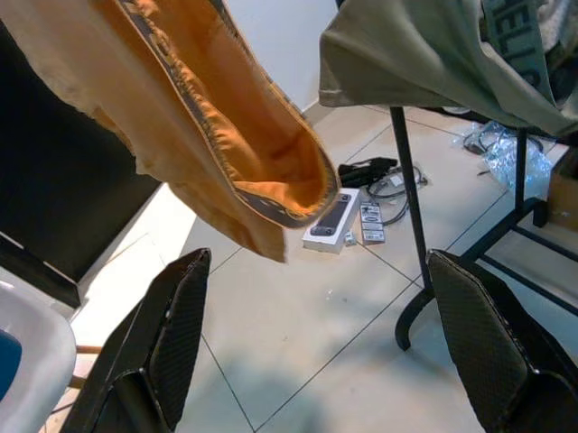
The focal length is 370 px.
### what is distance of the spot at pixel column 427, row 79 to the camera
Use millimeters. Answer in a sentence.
The camera is separated from the spot at pixel column 427, row 79 by 329 mm.

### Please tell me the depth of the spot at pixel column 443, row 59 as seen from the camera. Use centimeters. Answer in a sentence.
The spot at pixel column 443, row 59 appears at a camera distance of 31.6 cm.

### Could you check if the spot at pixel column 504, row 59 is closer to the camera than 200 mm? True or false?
False

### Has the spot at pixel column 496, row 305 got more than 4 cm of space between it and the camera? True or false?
True

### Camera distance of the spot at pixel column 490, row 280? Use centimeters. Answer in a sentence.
Relative to the camera, the spot at pixel column 490, row 280 sits at a depth of 8.9 cm.

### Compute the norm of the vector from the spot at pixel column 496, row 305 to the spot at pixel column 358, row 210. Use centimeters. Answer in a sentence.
The distance separating the spot at pixel column 496, row 305 and the spot at pixel column 358, row 210 is roughly 109.6 cm.

